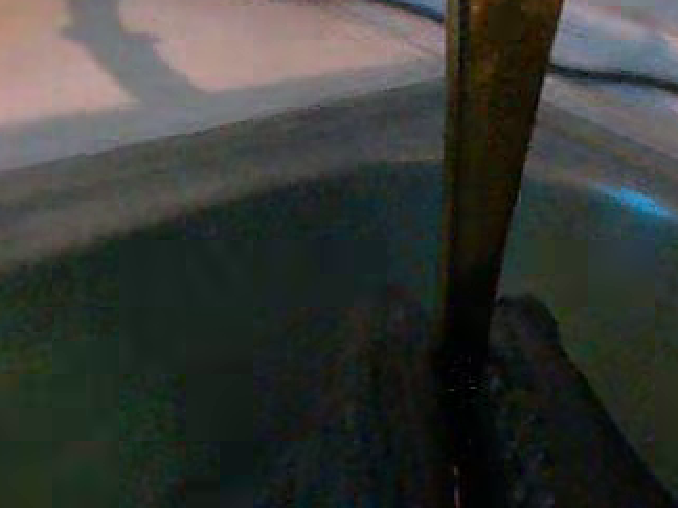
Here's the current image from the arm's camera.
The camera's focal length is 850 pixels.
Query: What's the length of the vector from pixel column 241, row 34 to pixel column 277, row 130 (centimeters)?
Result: 10.6 cm
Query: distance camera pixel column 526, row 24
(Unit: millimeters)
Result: 67 mm
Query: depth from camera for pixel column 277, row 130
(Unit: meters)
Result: 0.313 m
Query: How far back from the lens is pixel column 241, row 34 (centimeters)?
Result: 39.9 cm
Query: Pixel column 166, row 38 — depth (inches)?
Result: 14.9 in
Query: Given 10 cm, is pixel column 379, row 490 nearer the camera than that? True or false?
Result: True
